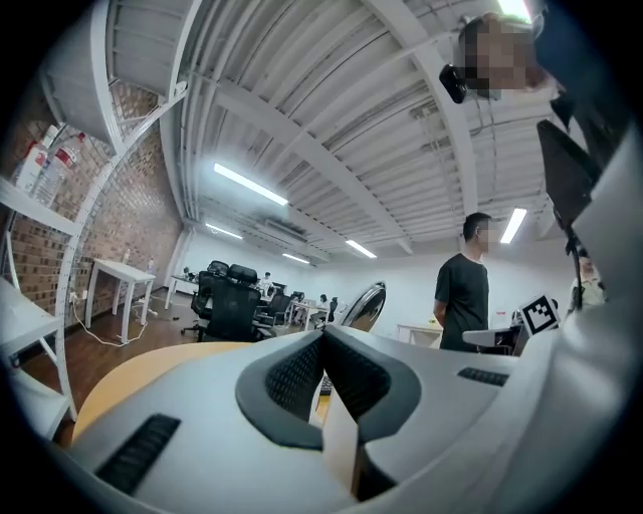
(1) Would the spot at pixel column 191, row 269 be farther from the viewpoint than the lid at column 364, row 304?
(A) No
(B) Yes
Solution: (B) Yes
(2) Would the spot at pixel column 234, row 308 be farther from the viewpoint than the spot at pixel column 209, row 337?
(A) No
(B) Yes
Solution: (B) Yes
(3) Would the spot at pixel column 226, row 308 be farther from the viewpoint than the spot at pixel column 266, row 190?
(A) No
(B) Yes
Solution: (A) No
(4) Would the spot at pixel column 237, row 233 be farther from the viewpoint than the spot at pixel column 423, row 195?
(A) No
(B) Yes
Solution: (B) Yes
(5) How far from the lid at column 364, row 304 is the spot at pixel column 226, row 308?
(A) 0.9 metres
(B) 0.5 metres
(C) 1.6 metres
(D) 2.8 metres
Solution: (C) 1.6 metres
